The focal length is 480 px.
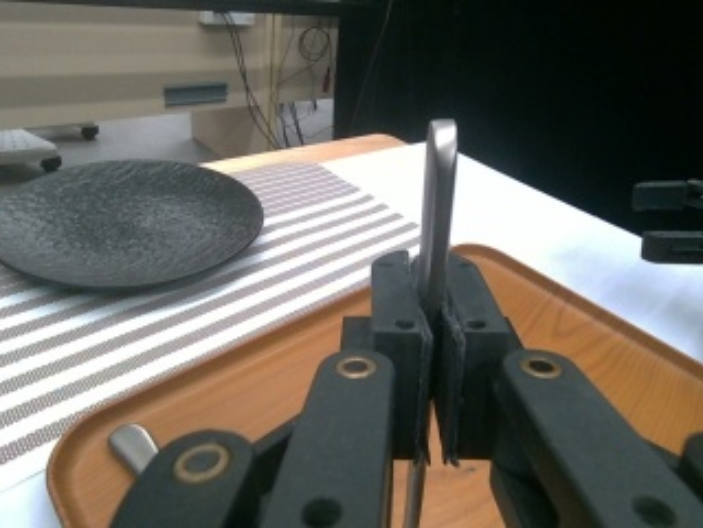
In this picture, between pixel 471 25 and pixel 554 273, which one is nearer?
pixel 554 273

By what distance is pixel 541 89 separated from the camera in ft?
4.166

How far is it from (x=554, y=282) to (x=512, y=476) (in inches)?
14.86

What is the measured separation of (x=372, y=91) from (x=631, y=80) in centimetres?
76.7

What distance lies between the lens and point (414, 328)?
0.258ft

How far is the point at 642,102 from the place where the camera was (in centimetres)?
105.3

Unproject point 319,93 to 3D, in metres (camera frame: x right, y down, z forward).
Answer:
(-0.122, -0.667, 1.871)

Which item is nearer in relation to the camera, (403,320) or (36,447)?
(403,320)

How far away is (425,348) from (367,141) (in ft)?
2.275

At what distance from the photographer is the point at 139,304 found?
1.126 ft

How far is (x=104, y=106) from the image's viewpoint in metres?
1.394

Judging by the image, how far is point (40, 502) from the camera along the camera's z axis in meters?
0.225

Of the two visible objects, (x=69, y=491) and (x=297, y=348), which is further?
(x=297, y=348)

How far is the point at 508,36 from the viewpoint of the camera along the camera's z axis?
1.330 metres

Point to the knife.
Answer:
[438,199]

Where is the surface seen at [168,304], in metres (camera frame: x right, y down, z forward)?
(-0.131, 0.029, 0.347)

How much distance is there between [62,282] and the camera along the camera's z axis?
12.63 inches

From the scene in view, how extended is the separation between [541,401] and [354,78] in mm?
1607
